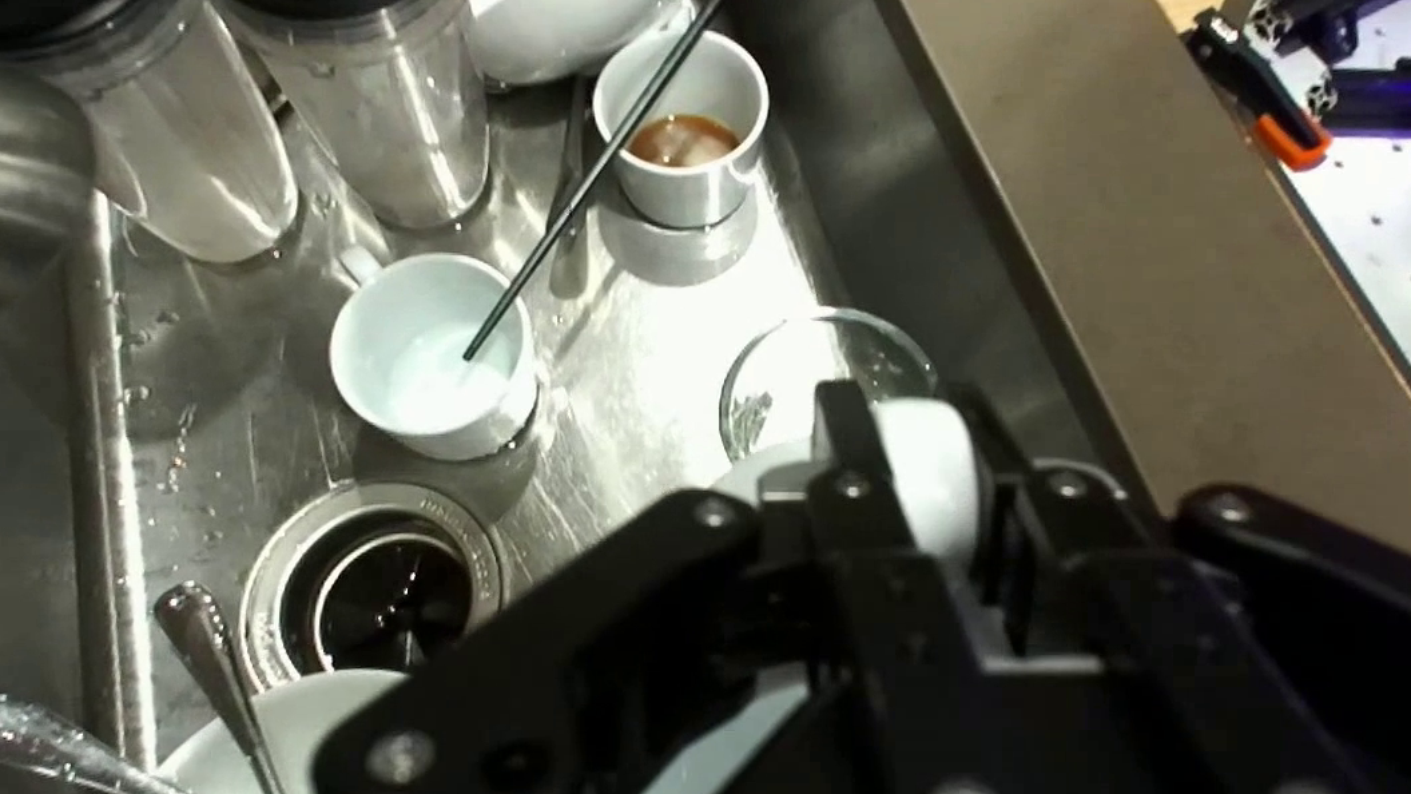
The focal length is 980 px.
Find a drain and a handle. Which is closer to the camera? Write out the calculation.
Drain: pixel (370, 591), depth ~ 47.9 cm
Handle: pixel (186, 607), depth ~ 37.3 cm
Comparison: 37.3 < 47.9
Closer: handle
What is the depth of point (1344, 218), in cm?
56.4
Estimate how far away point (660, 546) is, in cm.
11.3
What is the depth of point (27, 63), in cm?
34.8
